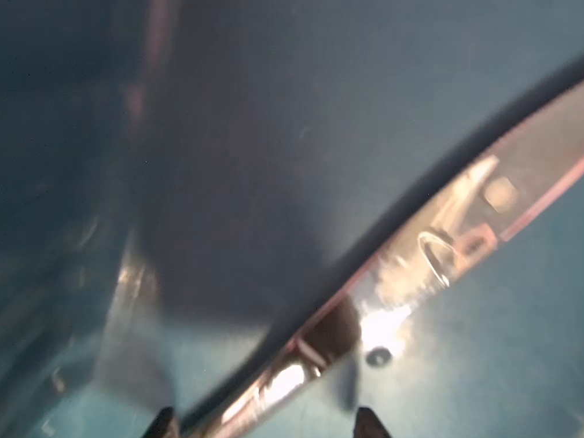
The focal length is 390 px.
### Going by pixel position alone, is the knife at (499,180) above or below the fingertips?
Above

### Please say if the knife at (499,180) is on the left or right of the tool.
Right

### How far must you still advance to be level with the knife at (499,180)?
~7 mm

